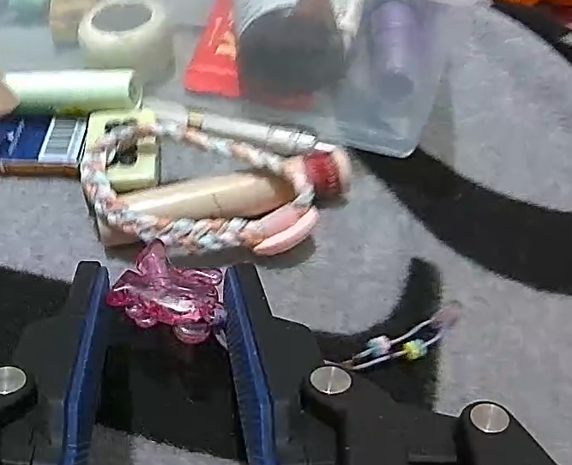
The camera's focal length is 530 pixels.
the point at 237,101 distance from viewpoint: 0.192 metres
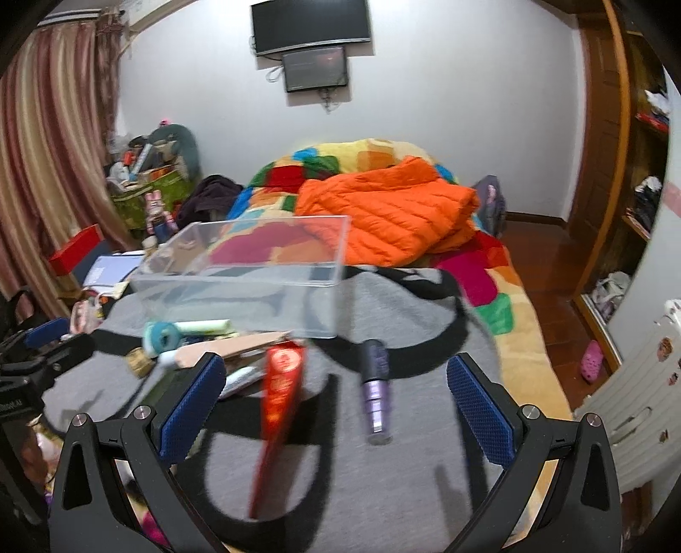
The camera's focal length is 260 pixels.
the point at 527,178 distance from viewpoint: 1.561 metres
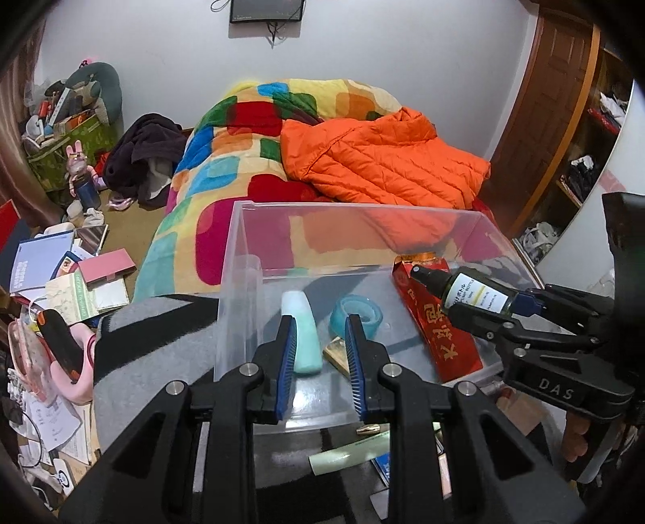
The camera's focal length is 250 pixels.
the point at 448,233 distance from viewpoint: 0.243 metres
